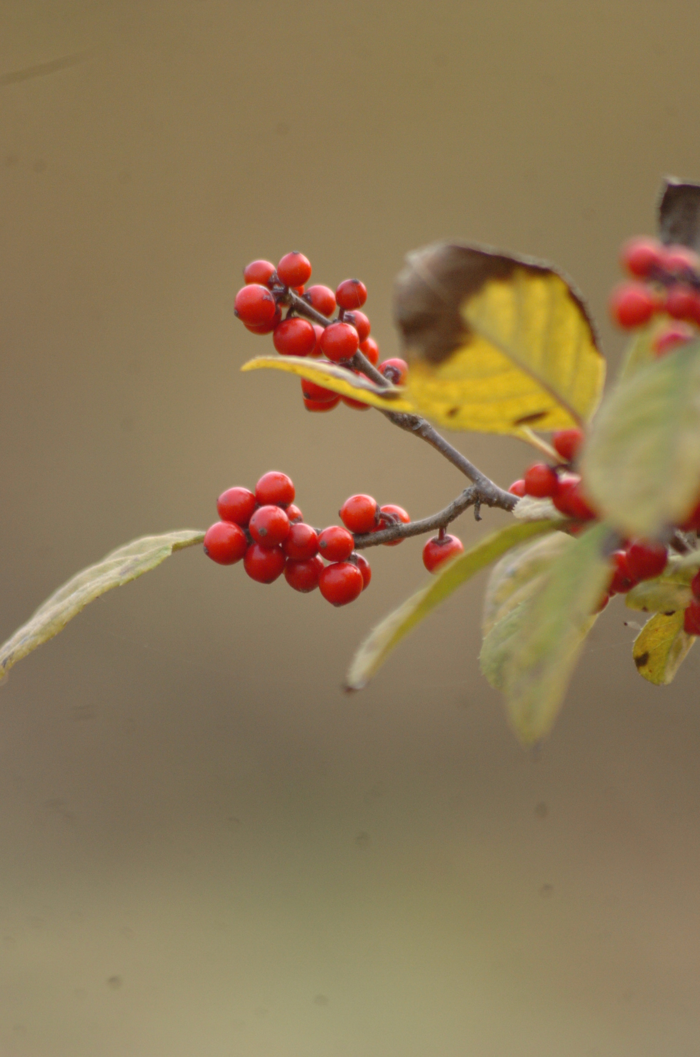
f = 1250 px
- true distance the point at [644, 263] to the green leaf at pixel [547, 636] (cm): 6.3
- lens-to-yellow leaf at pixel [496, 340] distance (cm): 21.9
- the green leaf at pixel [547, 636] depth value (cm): 20.0
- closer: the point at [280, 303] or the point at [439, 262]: point at [439, 262]
